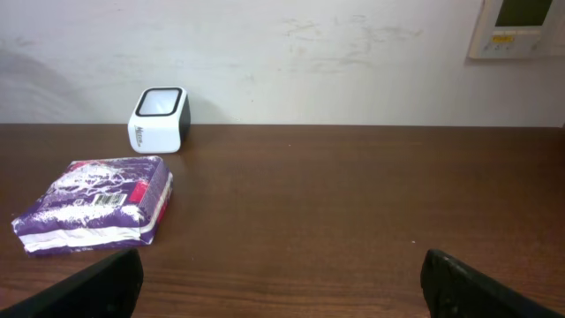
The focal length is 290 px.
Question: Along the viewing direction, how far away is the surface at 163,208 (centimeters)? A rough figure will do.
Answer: 37 centimetres

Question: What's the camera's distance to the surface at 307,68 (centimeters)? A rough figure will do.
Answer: 57 centimetres

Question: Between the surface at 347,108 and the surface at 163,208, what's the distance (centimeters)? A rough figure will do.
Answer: 42 centimetres

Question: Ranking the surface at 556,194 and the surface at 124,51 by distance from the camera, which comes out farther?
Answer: the surface at 124,51

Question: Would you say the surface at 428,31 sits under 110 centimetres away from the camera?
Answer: yes

